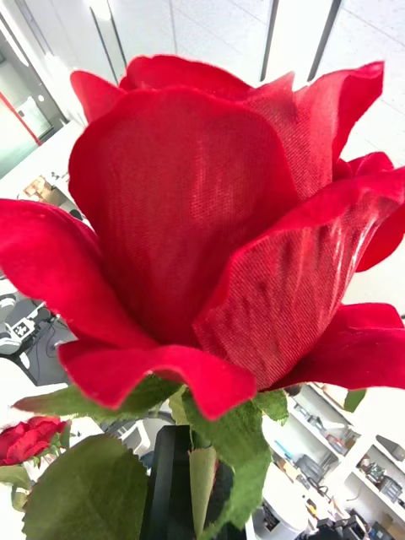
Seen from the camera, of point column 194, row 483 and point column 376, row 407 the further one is point column 376, row 407.
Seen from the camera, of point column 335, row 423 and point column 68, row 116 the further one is point column 68, row 116.
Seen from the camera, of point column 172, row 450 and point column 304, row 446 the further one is point column 304, row 446.
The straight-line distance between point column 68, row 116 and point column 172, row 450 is 7.55 metres.
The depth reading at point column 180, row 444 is 0.10 metres.
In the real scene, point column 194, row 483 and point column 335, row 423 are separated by 5.56 metres, point to point.
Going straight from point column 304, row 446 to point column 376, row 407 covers 1.20 metres.
